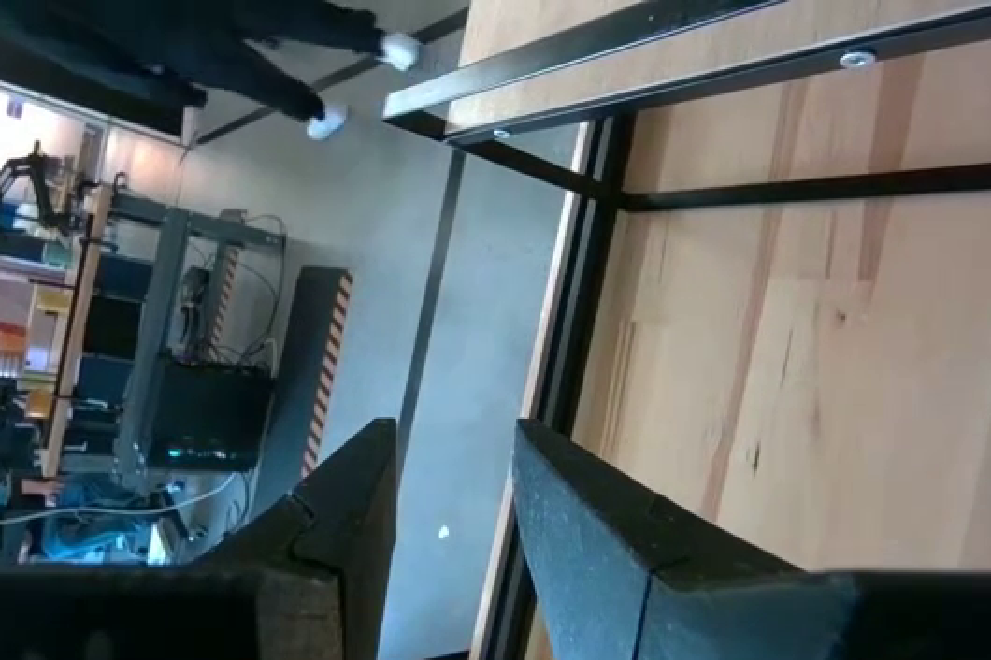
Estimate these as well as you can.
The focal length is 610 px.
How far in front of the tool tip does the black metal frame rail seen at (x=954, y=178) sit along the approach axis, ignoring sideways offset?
15.3 cm.
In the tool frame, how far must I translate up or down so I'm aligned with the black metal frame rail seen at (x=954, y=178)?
3.5 cm up.
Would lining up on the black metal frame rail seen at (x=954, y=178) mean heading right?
Yes.
